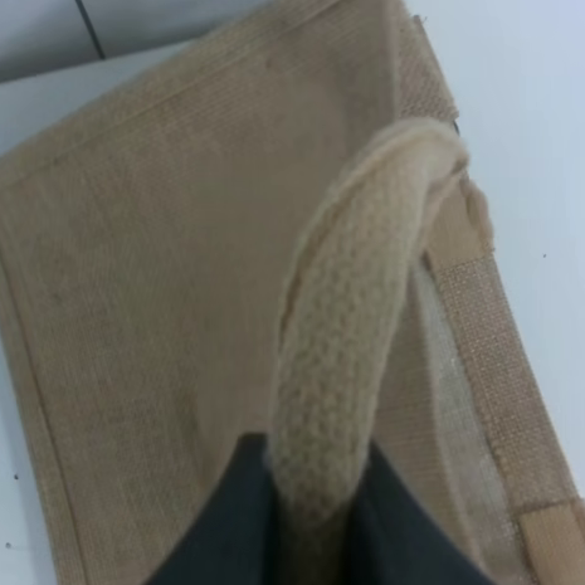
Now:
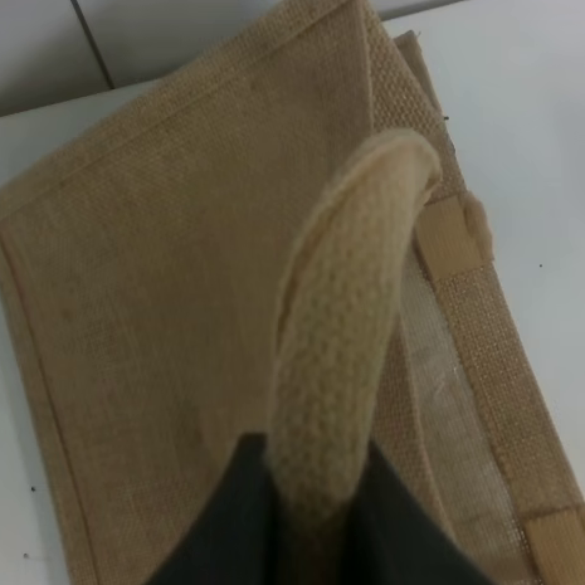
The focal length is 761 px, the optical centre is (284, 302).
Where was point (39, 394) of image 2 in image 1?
[26, 380]
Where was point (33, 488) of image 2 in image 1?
[16, 476]
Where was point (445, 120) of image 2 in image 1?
[456, 107]
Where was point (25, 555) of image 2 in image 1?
[8, 544]
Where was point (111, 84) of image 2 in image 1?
[108, 58]
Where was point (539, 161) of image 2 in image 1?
[551, 153]
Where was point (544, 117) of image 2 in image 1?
[558, 108]
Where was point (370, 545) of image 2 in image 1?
on the gripper
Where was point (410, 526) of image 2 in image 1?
on the gripper
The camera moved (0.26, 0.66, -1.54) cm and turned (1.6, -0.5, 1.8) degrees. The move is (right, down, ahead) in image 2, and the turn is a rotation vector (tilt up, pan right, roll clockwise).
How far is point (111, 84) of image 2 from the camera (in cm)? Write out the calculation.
Same point in image 1: (108, 58)
Lens distortion: small
Without the rotation = (108, 58) rotated by (-1.6, 0.5, -1.8) degrees = (109, 87)
Parallax in y = 87 − 84 = 3 px, too small to triangulate
Depth by eye ≈ 49.3 cm
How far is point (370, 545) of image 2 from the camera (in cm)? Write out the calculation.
Same point in image 1: it moves with the camera, so can't triangulate
Depth by eye ≈ 8.8 cm
